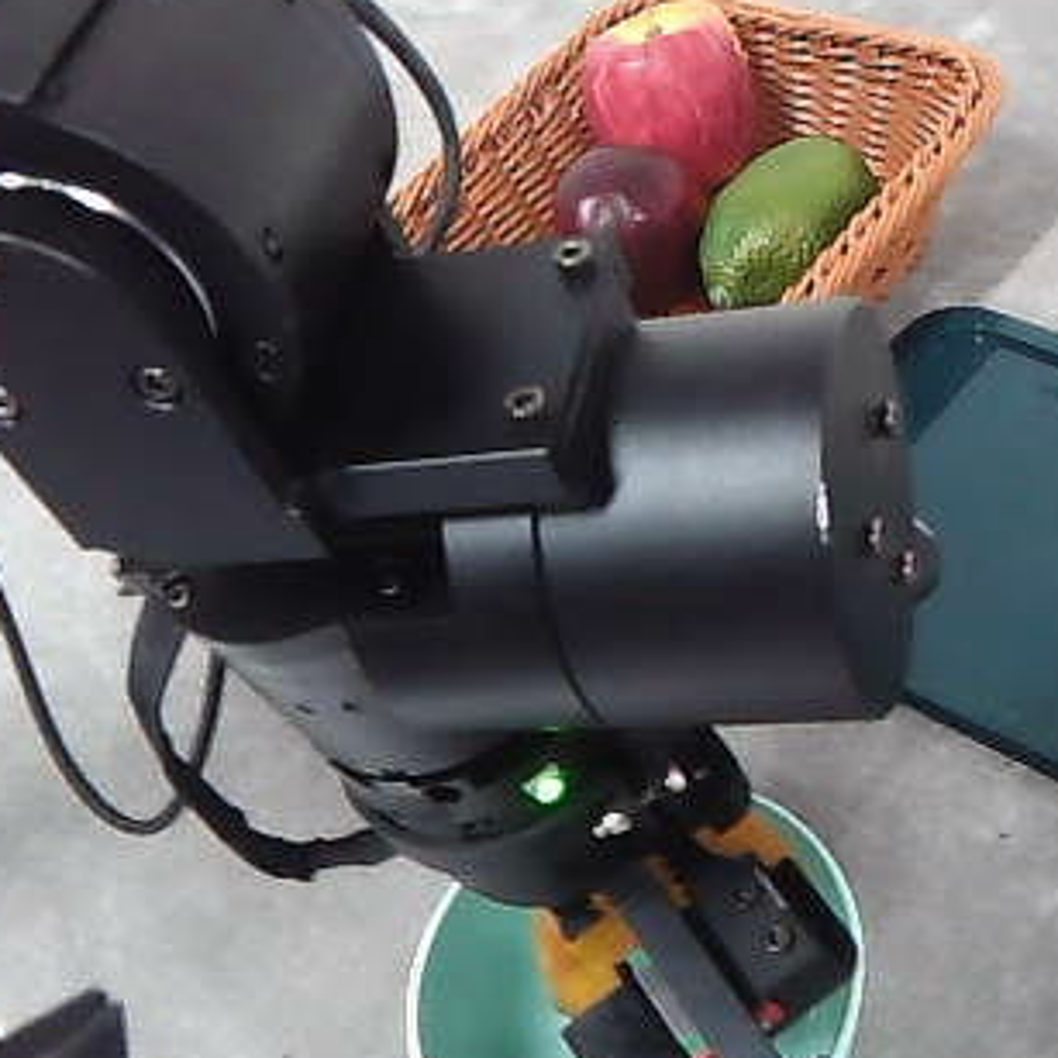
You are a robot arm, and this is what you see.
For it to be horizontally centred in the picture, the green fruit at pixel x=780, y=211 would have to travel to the left.
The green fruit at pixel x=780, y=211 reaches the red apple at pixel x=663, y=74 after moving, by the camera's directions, 4 cm left, 6 cm up and 4 cm forward.
